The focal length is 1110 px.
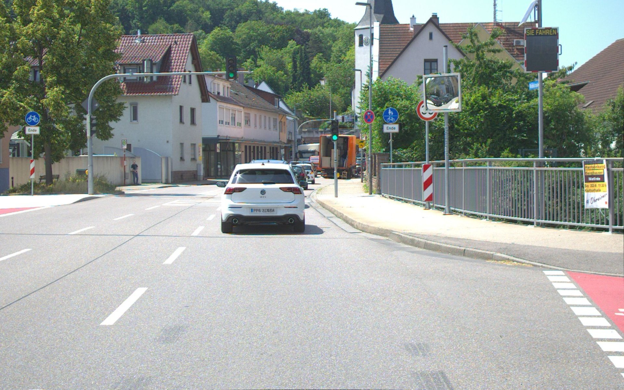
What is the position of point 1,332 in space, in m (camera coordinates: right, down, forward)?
(-2.80, 1.28, 10.12)

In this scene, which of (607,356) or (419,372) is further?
(607,356)

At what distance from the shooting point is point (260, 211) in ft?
72.5

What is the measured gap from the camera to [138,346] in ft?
30.6

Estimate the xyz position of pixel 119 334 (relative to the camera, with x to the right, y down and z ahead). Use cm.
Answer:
(-172, 128, 1004)

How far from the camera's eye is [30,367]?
8.36m

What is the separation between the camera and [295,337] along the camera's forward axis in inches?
385

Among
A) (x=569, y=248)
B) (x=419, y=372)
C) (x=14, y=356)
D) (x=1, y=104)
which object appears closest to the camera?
(x=419, y=372)

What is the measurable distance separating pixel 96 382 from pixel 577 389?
3.36 m

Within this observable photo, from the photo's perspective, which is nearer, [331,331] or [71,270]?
[331,331]

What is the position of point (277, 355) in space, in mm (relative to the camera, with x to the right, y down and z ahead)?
(-266, 1318, 9021)

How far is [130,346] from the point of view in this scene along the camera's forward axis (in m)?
9.31

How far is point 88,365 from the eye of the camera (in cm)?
842

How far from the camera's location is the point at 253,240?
67.5 ft

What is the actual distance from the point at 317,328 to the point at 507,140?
3677cm

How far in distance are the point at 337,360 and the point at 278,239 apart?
12.5m

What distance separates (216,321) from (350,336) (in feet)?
4.84

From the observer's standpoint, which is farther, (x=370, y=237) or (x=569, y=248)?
(x=370, y=237)

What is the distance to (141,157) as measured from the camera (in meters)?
75.9

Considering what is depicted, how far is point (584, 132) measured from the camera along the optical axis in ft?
151

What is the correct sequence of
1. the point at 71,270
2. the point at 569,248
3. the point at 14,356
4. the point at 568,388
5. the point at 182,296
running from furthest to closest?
the point at 569,248, the point at 71,270, the point at 182,296, the point at 14,356, the point at 568,388

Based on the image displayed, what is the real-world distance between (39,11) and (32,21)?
25.4 inches

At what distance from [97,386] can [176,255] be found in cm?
1000
